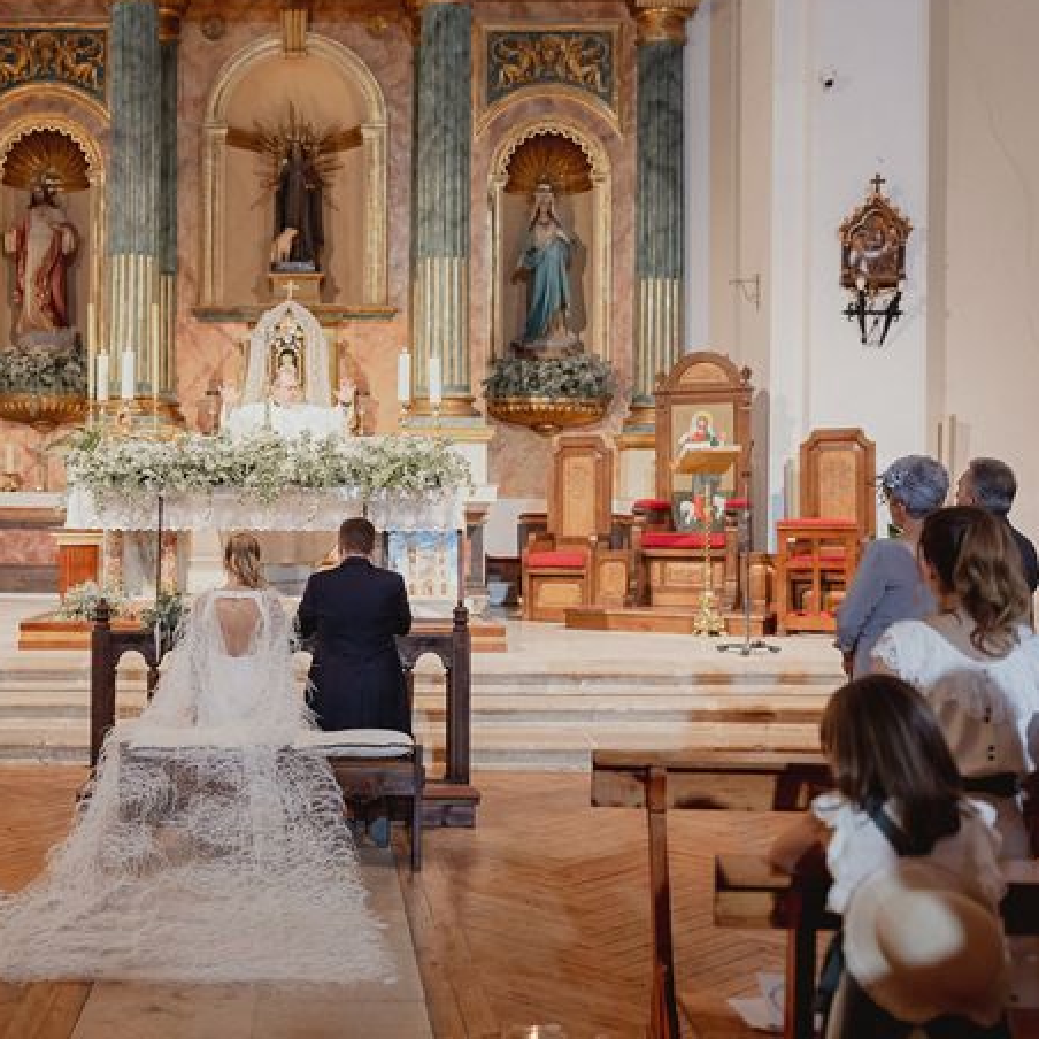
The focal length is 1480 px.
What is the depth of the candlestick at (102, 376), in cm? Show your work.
Opposite edges: (101, 350), (101, 403)
Actual span ≈ 40.4 cm
Apparent span = 403 - 350 = 53 px
Depth = focal length · actual span / apparent span = 1480 · 40.4 / 53 = 1128.2 cm
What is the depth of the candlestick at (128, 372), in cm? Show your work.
Opposite edges: (127, 348), (127, 402)
Actual span ≈ 38.8 cm
Apparent span = 402 - 348 = 54 px
Depth = focal length · actual span / apparent span = 1480 · 38.8 / 54 = 1063.4 cm
